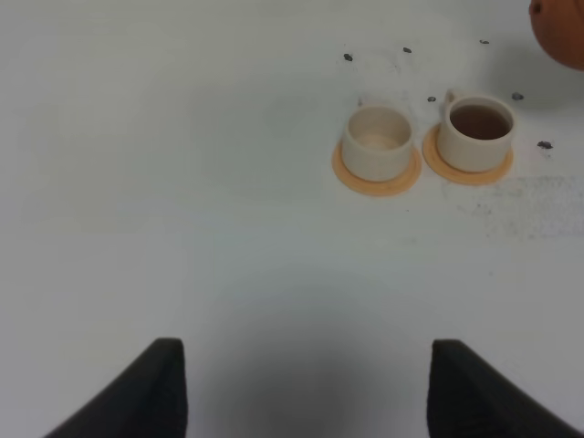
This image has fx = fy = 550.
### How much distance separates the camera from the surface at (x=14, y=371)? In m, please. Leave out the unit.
0.352

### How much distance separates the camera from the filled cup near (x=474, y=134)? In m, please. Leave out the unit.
0.454

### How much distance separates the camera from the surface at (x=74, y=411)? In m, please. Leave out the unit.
0.338

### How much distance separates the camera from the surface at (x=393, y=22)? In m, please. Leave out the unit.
0.578

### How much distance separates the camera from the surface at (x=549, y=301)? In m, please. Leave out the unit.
0.383

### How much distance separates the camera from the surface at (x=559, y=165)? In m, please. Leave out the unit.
0.458

